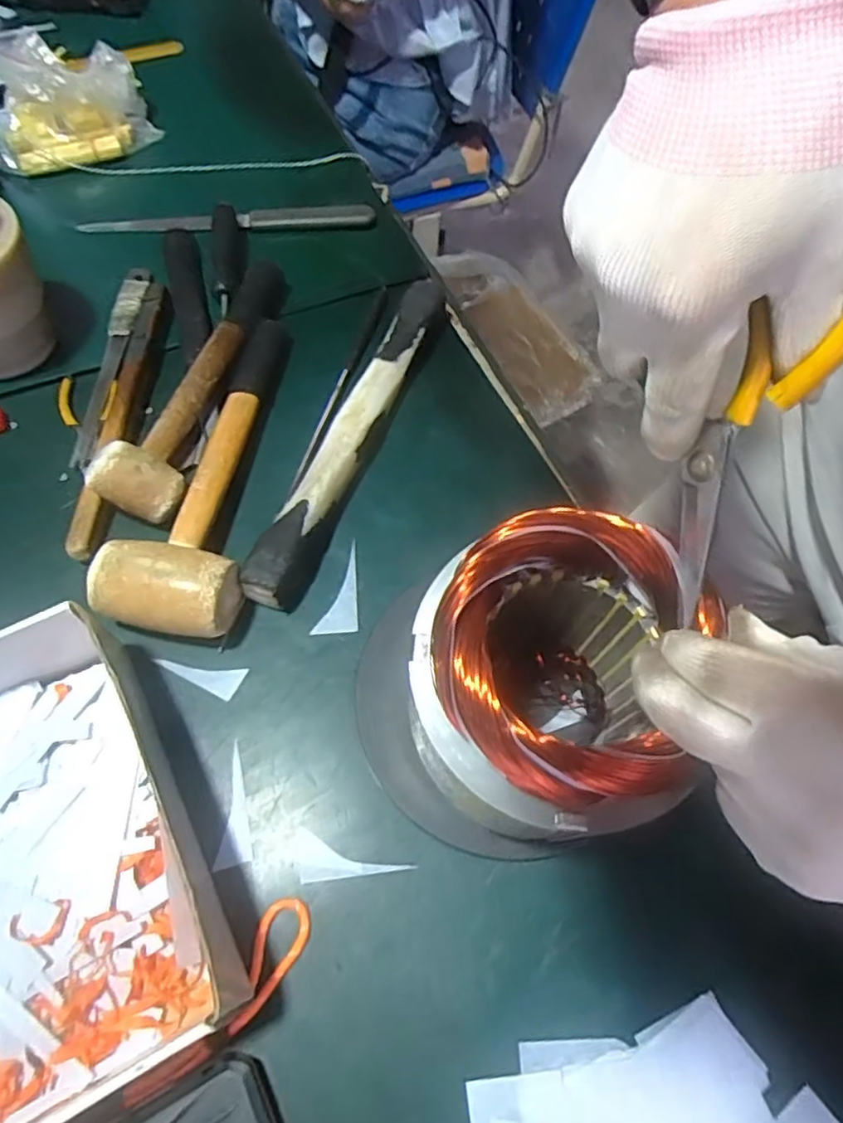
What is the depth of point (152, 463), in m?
0.507
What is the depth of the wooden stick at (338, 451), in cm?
52.9
